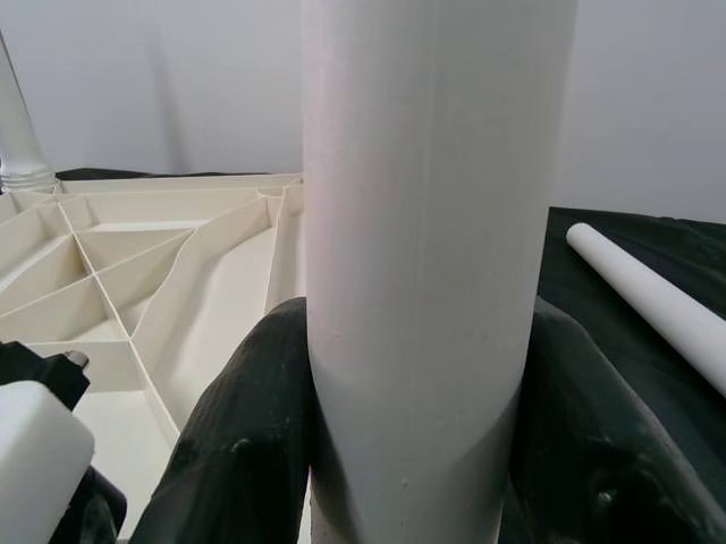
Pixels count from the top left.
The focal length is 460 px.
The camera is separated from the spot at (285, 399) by 2.3 inches.
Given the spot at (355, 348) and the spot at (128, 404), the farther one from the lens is the spot at (128, 404).
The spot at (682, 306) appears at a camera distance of 13.2 inches.
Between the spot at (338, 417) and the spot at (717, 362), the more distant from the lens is the spot at (717, 362).
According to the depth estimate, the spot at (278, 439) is 2.2 inches from the camera.
